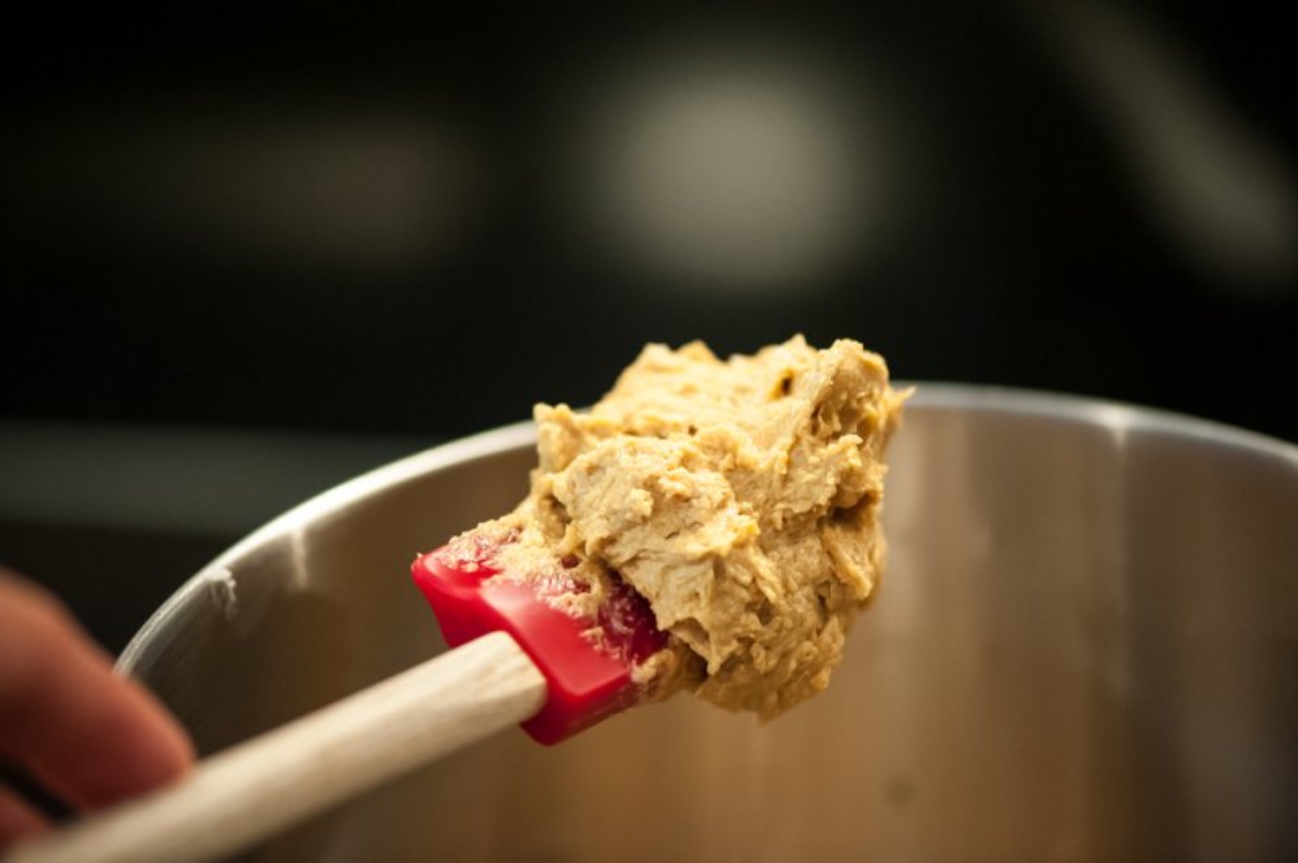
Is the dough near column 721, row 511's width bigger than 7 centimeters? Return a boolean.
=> true
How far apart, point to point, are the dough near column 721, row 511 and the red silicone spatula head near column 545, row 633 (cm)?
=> 4.8 centimeters
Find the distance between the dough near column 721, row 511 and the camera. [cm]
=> 39.5 centimeters
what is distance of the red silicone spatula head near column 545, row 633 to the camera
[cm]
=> 38.0 centimeters
